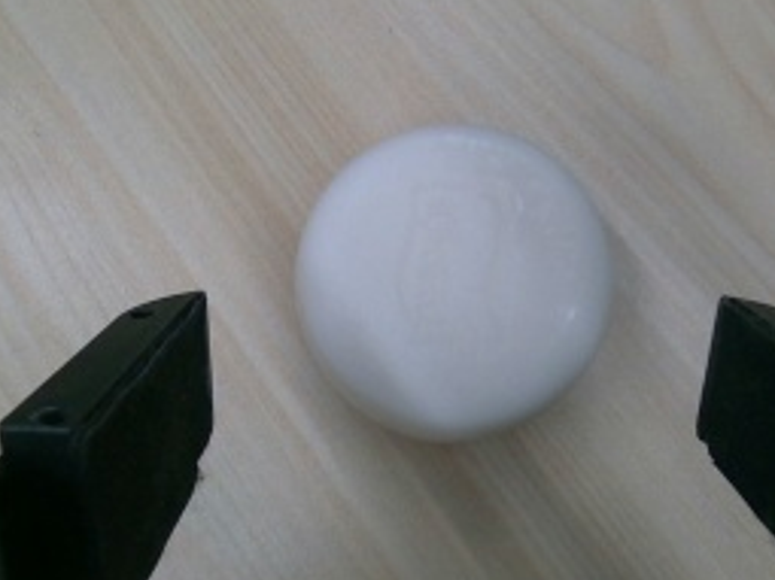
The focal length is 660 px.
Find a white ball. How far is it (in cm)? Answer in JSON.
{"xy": [451, 277], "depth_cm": 12.9}
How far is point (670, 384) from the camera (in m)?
0.16
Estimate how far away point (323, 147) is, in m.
0.17
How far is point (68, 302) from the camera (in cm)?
16.8
